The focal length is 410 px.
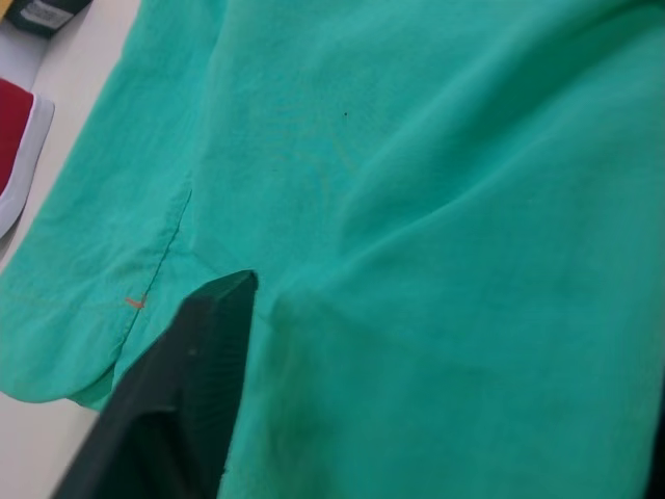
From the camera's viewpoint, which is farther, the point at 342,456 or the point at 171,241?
the point at 171,241

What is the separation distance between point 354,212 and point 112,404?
0.203 feet

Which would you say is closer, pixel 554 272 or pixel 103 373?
pixel 554 272

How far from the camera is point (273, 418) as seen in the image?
0.096 metres

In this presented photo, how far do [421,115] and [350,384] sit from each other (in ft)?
0.201

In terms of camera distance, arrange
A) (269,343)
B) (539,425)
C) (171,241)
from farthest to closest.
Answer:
(171,241) → (269,343) → (539,425)

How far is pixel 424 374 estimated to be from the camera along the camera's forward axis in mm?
78

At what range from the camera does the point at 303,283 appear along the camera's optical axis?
10.2 cm

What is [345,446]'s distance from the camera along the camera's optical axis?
8.4 cm

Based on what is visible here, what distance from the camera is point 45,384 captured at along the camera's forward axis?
141 mm

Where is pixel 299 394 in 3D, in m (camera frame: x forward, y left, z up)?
(0.094, 0.008, -0.033)

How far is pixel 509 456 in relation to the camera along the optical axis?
0.067 metres

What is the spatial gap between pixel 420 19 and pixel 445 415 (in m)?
0.089

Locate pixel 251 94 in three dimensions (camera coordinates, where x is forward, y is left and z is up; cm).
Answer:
(13.2, 2.6, 5.0)

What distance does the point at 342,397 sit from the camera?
8.8 cm

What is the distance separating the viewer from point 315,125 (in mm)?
117

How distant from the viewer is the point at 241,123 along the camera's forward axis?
132 millimetres

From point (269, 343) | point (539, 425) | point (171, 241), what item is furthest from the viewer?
point (171, 241)

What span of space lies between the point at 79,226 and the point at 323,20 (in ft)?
0.452

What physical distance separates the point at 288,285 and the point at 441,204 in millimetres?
44

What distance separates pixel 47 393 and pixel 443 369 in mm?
139

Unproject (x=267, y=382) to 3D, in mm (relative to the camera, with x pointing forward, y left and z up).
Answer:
(100, 16, -33)

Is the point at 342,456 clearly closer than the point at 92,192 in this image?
Yes
